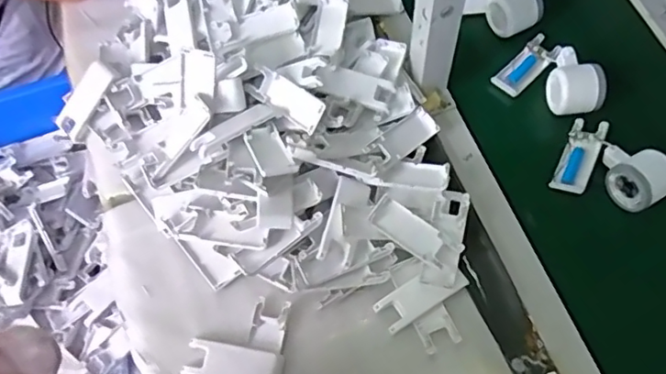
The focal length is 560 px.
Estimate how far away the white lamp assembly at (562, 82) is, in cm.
71.8
